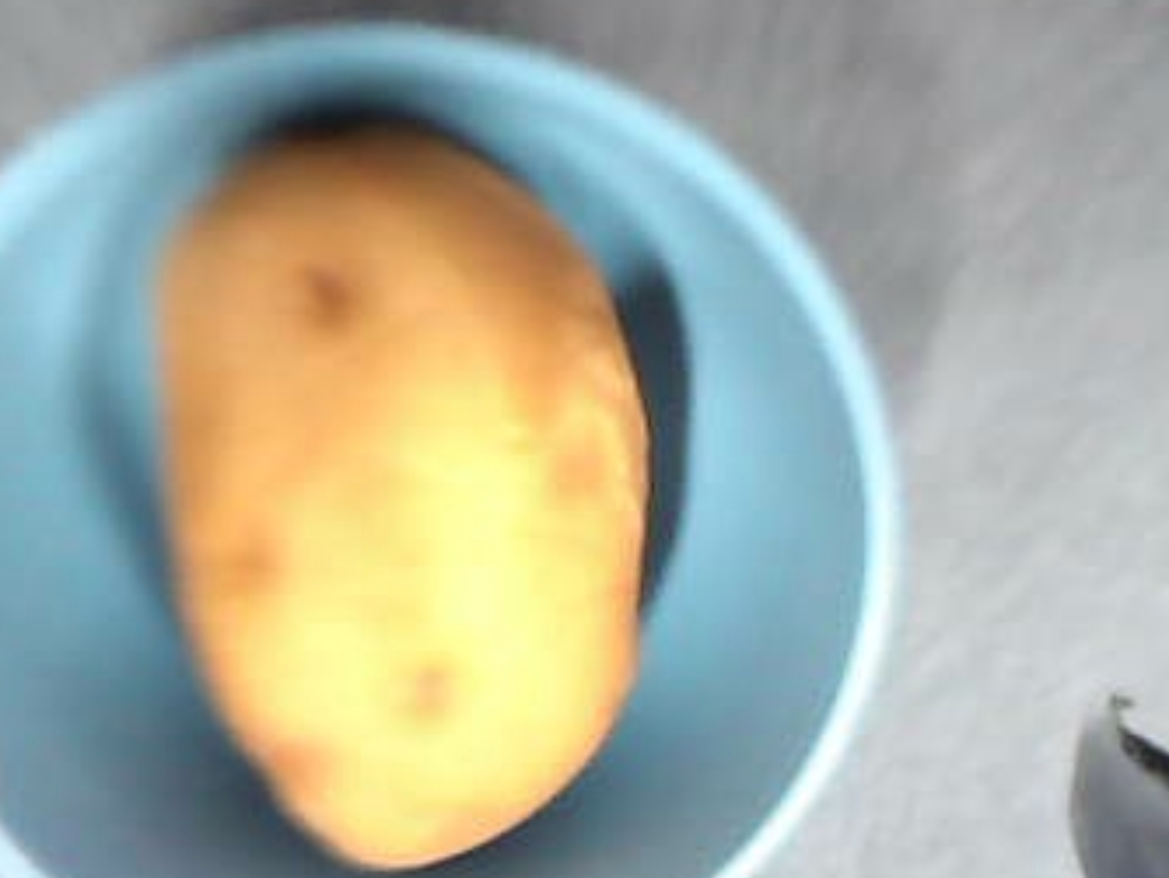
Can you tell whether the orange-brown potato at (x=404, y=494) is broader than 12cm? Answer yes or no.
No

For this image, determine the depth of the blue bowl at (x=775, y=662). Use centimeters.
20.8cm

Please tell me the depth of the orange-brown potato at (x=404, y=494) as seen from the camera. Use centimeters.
18.0cm

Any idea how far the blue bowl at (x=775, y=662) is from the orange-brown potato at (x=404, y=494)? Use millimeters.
59mm

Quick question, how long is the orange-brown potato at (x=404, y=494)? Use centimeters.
9.3cm

